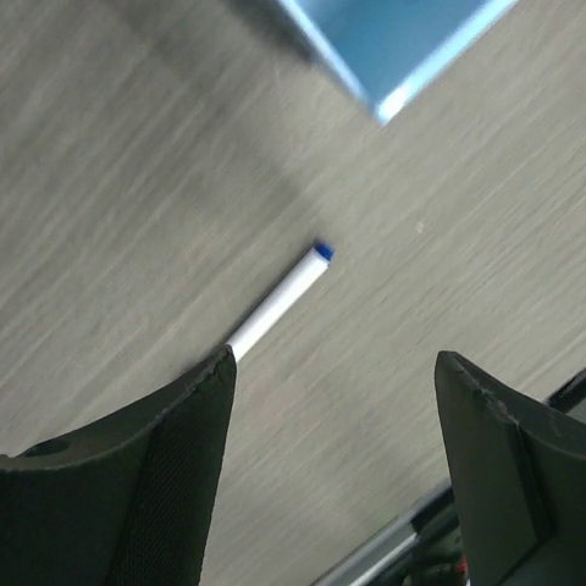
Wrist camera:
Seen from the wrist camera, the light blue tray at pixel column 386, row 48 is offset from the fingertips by 13 millimetres right.
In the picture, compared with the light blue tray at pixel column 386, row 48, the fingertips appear lower.
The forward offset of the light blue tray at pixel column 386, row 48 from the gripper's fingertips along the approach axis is 45 millimetres.
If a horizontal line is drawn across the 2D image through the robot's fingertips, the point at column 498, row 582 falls below it.
